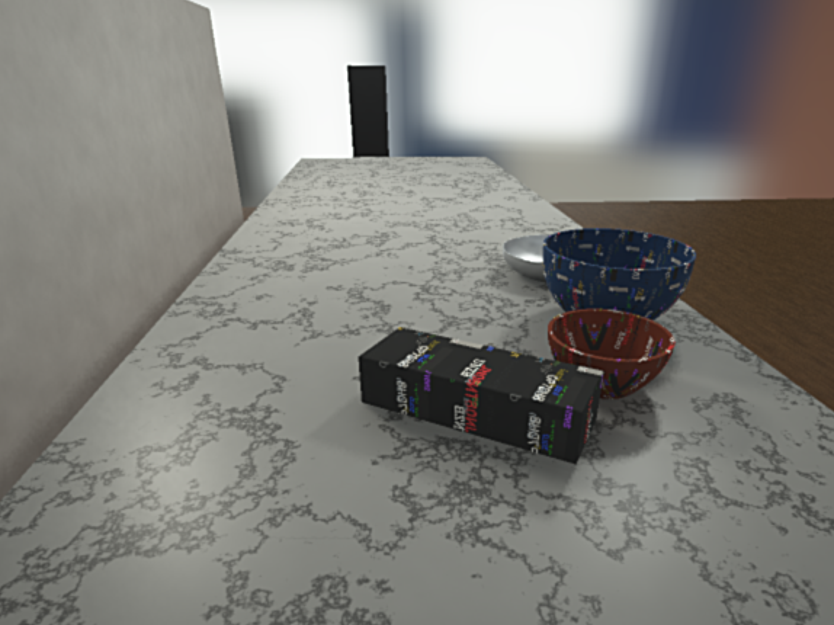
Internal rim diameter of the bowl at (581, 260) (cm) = 14.5
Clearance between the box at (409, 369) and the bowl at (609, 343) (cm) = 0.8
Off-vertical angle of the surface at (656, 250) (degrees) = 5
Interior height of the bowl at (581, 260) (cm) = 7.3
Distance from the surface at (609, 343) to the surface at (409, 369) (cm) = 19.7
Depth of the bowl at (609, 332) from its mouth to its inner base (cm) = 4.5
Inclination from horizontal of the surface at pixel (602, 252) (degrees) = 79
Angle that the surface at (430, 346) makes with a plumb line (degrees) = 90
